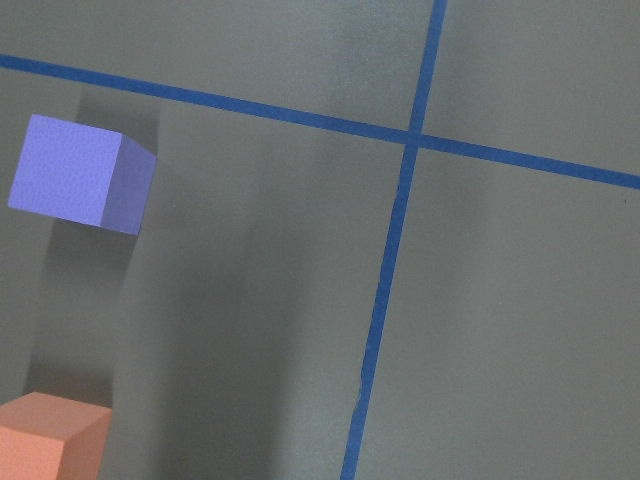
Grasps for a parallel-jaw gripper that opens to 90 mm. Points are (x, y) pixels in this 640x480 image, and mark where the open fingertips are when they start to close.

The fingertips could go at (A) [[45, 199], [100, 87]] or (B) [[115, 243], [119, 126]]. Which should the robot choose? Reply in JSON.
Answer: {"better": "B", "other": "finger_hits_object"}

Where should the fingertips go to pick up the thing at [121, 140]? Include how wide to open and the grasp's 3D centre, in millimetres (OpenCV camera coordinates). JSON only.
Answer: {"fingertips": [[60, 235], [119, 123]], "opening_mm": 86, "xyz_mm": [-158, -41, 317]}

